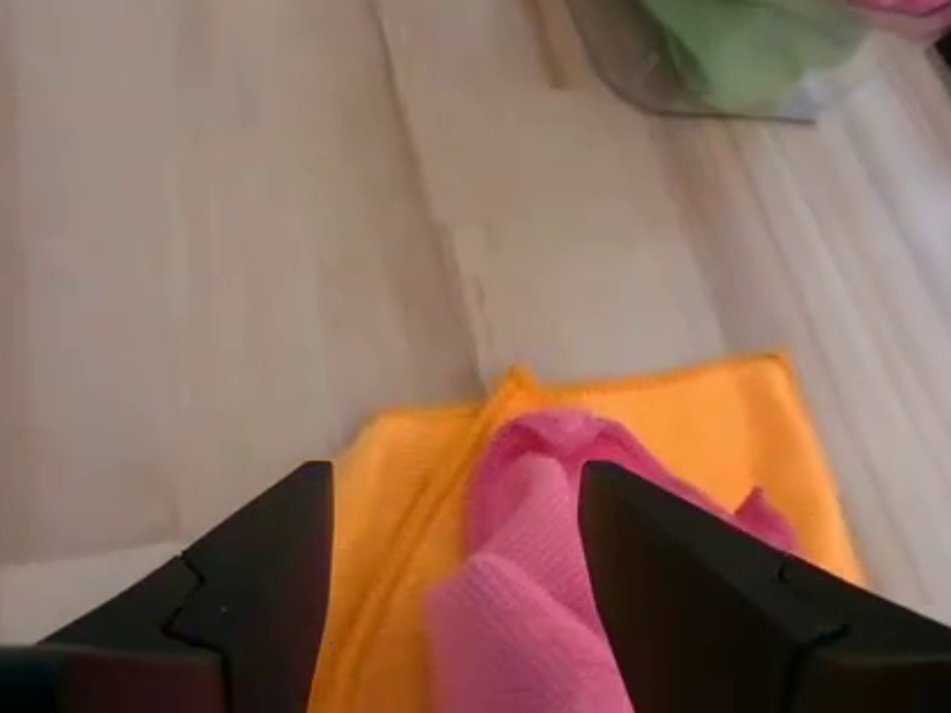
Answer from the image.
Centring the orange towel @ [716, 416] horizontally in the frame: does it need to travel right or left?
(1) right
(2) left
(2) left
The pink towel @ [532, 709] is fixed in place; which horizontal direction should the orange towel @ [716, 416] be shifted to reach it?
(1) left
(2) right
(1) left
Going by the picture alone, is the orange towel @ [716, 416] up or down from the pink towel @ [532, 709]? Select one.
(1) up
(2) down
(1) up
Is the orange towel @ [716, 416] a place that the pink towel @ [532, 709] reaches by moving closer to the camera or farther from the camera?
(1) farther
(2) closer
(1) farther
